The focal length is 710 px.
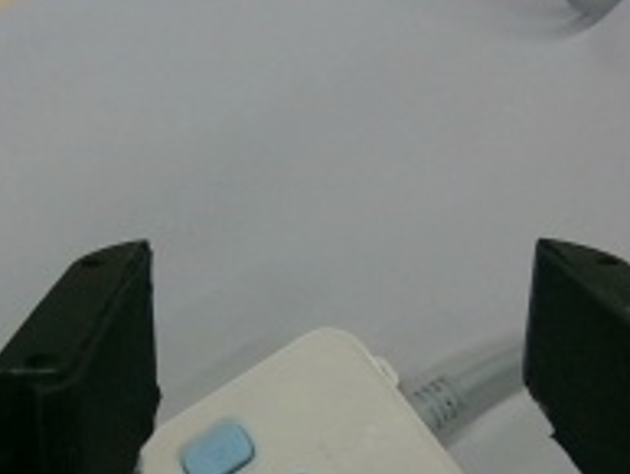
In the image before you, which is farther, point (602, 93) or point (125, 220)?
point (602, 93)

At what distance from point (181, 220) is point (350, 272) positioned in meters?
0.064

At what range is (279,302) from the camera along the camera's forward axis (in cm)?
24.0

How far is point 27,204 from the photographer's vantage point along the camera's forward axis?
258 mm

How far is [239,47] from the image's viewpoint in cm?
30.2

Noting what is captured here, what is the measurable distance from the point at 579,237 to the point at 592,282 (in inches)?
6.96

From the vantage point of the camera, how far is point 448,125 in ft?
0.921

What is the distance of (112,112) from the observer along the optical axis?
282 mm

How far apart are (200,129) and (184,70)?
0.109 ft

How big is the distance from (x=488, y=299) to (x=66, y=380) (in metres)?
0.192

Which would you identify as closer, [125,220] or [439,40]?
[125,220]

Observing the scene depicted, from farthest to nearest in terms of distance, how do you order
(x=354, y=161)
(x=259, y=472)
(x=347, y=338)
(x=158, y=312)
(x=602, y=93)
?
1. (x=602, y=93)
2. (x=354, y=161)
3. (x=158, y=312)
4. (x=347, y=338)
5. (x=259, y=472)

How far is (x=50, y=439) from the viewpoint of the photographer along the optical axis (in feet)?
0.222

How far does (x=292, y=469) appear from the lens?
18.2cm

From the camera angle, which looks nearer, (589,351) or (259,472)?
(589,351)

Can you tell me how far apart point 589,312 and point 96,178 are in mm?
214

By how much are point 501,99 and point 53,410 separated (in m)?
0.253

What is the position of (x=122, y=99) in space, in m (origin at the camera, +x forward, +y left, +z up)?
(0.285, 0.079, 0.056)

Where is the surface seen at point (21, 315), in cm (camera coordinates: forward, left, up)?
(23.6, 10.0, -2.7)

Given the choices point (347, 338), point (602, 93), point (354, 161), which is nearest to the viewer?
point (347, 338)

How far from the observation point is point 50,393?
67mm

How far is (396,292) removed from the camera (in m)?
0.243

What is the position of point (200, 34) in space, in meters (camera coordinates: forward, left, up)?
(0.305, 0.050, 0.087)
